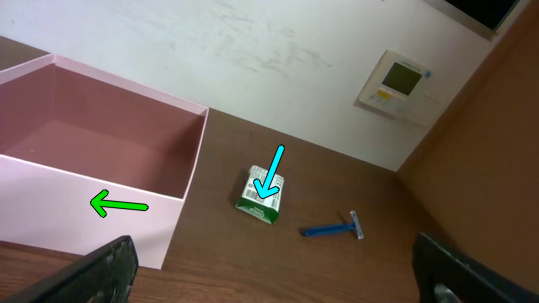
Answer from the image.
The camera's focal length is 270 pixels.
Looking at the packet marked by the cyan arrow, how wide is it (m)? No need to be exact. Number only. 0.05
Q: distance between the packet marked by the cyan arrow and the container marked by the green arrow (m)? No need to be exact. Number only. 0.21
